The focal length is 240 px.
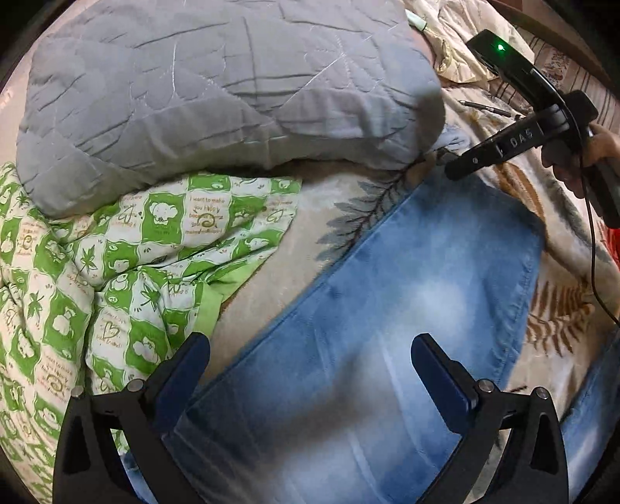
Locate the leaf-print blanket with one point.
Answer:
(558, 314)

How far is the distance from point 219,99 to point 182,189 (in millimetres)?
82

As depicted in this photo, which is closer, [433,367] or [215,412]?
[433,367]

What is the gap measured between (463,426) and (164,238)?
22.6 cm

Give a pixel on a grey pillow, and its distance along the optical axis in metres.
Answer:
[217, 97], 0.129 metres

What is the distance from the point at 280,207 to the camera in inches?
8.85

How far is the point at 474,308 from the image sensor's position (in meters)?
0.161

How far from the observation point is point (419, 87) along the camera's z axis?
0.172 meters

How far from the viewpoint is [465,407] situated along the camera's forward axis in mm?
55

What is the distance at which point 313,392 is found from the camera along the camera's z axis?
0.144 metres

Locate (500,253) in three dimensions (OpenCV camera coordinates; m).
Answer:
(0.180, -0.012, 0.170)

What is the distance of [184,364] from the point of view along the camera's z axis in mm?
79

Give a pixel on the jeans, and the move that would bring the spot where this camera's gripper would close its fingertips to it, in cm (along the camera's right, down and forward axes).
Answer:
(407, 271), offset (8.1, -3.1, 5.3)

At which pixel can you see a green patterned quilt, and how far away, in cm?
(128, 248), 16.2 cm

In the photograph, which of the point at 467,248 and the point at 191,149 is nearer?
the point at 191,149

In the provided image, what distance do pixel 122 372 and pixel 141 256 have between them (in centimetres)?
10.1

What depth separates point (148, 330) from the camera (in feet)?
0.508

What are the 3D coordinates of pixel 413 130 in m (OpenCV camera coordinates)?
(0.105, -0.135, 0.193)

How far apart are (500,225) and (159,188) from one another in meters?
0.325

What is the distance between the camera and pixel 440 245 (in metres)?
0.190

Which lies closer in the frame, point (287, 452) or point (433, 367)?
point (433, 367)
